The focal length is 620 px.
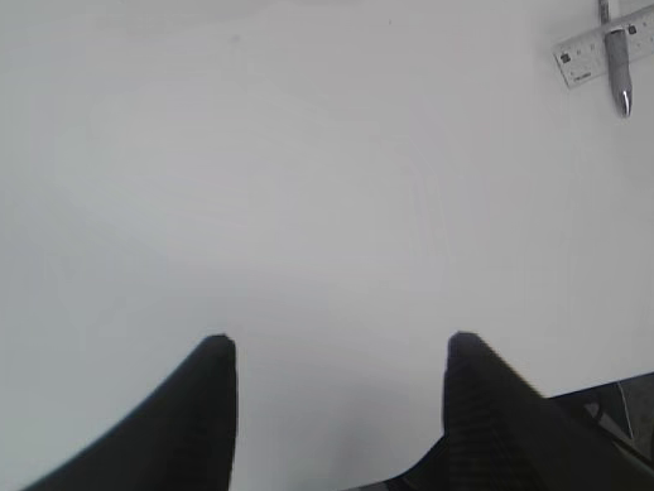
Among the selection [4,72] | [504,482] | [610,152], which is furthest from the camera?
[610,152]

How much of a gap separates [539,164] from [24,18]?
33.4 centimetres

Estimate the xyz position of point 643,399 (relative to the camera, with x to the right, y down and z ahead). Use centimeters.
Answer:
(58.4, 28.3, 117.1)

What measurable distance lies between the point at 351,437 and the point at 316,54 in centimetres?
24.0

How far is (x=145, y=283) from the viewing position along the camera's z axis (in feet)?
1.239

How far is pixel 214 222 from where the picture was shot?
0.382 metres

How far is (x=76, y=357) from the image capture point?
0.373 meters

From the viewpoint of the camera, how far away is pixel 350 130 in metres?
0.391

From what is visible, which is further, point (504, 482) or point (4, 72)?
point (4, 72)

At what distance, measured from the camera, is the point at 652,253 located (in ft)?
1.339

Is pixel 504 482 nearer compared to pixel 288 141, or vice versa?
pixel 504 482

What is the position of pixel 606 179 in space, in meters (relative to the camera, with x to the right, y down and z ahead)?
(0.183, -0.043, 0.406)

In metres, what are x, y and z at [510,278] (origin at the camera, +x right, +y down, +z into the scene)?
(0.117, 0.021, 0.399)

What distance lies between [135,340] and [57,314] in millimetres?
48

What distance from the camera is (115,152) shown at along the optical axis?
1.238 feet

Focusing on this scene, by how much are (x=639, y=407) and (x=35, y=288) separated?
112.7 cm

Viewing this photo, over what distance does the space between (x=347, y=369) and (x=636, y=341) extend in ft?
0.617

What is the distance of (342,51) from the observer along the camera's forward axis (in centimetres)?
39.2

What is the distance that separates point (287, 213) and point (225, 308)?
0.069m

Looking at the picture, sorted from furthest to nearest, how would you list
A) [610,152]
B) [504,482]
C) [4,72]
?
[610,152] → [4,72] → [504,482]

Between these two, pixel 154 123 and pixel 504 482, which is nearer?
pixel 504 482

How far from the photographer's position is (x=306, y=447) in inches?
15.16

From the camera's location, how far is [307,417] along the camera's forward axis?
385mm
